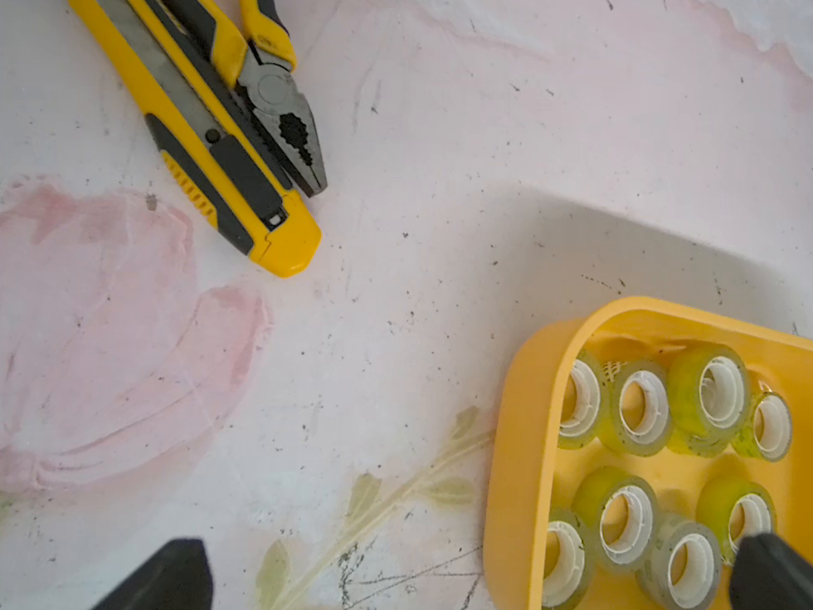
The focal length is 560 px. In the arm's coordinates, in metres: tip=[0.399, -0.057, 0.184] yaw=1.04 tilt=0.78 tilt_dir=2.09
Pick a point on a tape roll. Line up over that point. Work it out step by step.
Tape roll: at (617, 505)
Spot straight below the gripper: (303, 446)
Gap right in the image ~ 0.171 m
Gap up in the image ~ -0.040 m
Image right, in the arm's axes = (cos(yaw), sin(yaw)) = (cos(1.04), sin(1.04)) = (0.506, 0.862)
Image up, in the arm's axes = (-sin(yaw), cos(yaw)) = (-0.862, 0.506)
Move = gap right * image right + gap up * image up = 0.171 * (0.506, 0.862) + (-0.040) * (-0.862, 0.506) = (0.121, 0.127) m
New position = tip + move = (0.399, -0.057) + (0.121, 0.127) = (0.520, 0.070) m
Length of the move = sqrt(0.121**2 + 0.127**2) = 0.175 m
Lined up already (within 0.02 m)? 0.175 >= 0.02, so no
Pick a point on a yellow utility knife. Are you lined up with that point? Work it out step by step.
Yellow utility knife: at (225, 167)
Spot straight below the gripper: (303, 446)
Gap right in the image ~ -0.040 m
Gap up in the image ~ 0.103 m
Image right, in the arm's axes = (cos(yaw), sin(yaw)) = (cos(1.04), sin(1.04)) = (0.506, 0.862)
Image up, in the arm's axes = (-sin(yaw), cos(yaw)) = (-0.862, 0.506)
Move = gap right * image right + gap up * image up = -0.040 * (0.506, 0.862) + 0.103 * (-0.862, 0.506) = (-0.109, 0.018) m
New position = tip + move = (0.399, -0.057) + (-0.109, 0.018) = (0.290, -0.039) m
Length of the move = sqrt((-0.109)**2 + 0.018**2) = 0.110 m
Lined up (within 0.02 m)? 0.110 >= 0.02, so no
